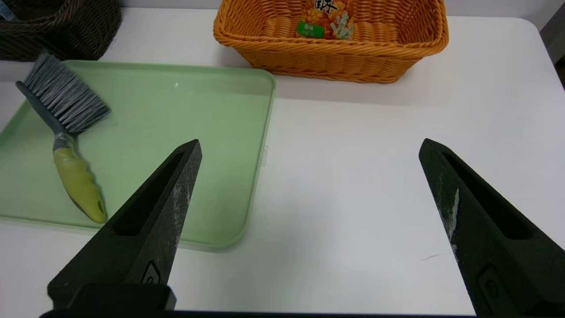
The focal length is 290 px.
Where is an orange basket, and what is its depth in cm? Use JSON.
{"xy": [401, 34], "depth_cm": 45.1}
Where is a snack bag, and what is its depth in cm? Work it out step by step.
Location: (326, 20)
Edges: (300, 18), (353, 20)
Size in the image = sqrt((353 - 300)^2 + (20 - 18)^2) = 53 px
Real size: about 7.6 cm
Distance from the camera = focal length * real size / size in the image = 290 * 7.6 / 53 = 41.6 cm
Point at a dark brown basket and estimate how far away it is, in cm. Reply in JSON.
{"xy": [69, 27], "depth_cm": 40.6}
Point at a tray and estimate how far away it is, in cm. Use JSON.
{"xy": [177, 104], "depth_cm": 42.5}
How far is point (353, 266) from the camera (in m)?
0.301
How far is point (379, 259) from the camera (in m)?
0.303
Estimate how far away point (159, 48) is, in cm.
49.4
